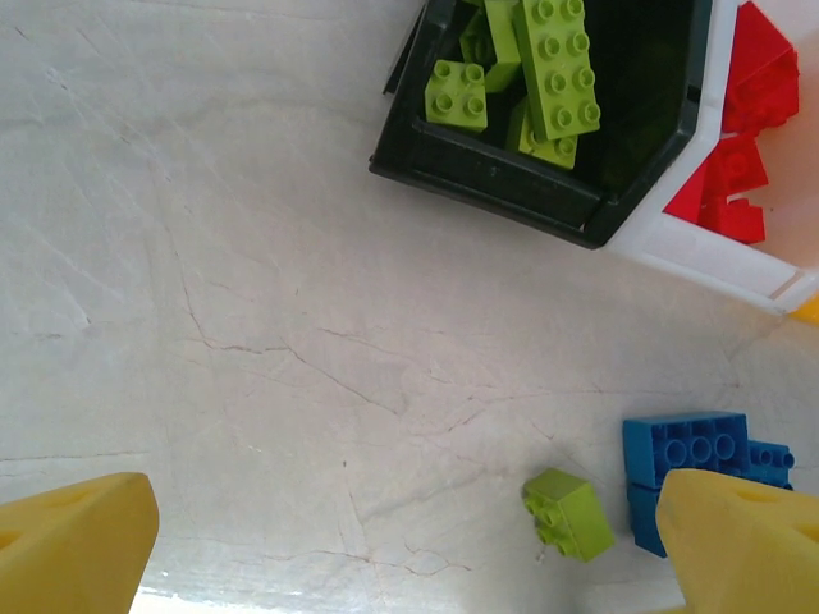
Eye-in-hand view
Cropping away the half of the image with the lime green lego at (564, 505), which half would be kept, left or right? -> left
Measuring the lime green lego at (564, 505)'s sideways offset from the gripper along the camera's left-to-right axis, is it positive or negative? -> positive
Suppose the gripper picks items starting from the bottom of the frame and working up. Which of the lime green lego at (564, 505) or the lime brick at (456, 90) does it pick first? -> the lime green lego
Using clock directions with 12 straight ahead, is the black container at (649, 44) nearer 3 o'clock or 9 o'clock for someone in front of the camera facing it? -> 9 o'clock
